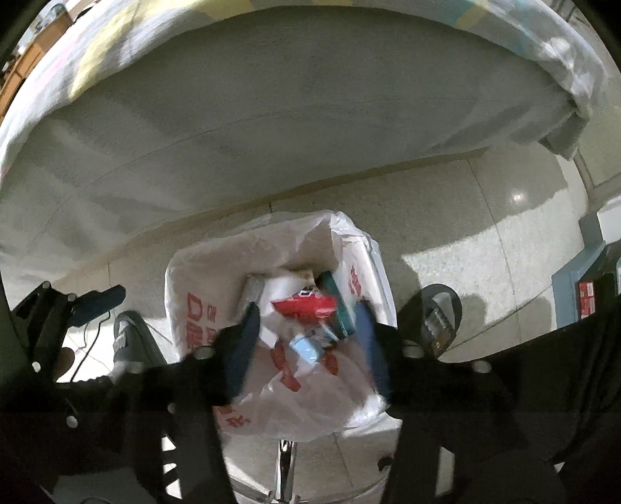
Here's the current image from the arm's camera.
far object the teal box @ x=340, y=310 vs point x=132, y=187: teal box @ x=340, y=310
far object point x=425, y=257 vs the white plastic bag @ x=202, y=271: point x=425, y=257
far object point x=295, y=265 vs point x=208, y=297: point x=295, y=265
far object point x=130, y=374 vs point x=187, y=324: point x=187, y=324
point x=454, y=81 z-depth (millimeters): 134
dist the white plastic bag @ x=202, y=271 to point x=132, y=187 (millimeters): 142
